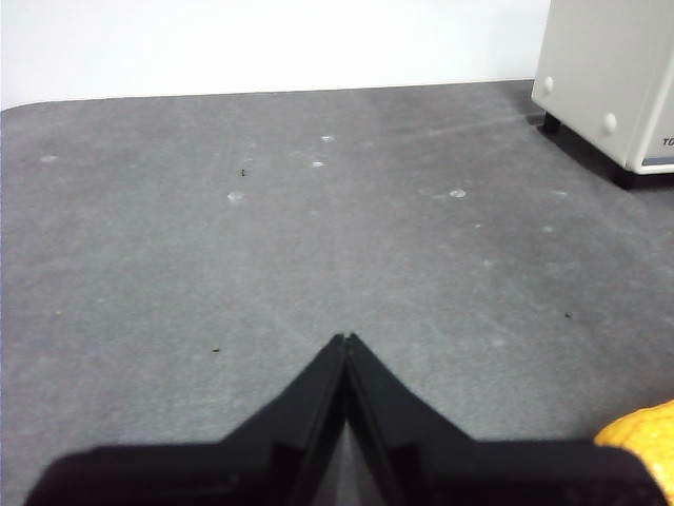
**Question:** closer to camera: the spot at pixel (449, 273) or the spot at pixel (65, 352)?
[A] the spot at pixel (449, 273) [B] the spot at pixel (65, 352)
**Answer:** [B] the spot at pixel (65, 352)

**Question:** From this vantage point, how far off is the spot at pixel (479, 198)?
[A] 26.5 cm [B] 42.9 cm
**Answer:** [B] 42.9 cm

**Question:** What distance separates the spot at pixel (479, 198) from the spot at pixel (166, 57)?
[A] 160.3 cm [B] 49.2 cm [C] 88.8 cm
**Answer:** [B] 49.2 cm

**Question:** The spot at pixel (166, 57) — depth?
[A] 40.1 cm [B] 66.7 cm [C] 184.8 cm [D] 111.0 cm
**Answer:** [B] 66.7 cm

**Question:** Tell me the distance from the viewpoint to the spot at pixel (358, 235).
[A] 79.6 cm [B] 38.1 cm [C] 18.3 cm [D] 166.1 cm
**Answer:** [B] 38.1 cm

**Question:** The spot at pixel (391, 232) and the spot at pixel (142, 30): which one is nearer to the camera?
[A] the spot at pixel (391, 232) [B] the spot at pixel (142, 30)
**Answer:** [A] the spot at pixel (391, 232)

